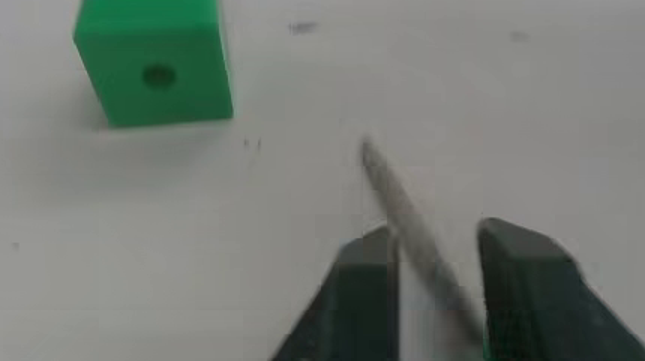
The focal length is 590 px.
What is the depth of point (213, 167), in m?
0.134
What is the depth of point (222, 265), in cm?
11.9
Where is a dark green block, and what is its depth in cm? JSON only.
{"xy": [152, 38], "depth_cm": 12.3}
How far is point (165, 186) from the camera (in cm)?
13.0
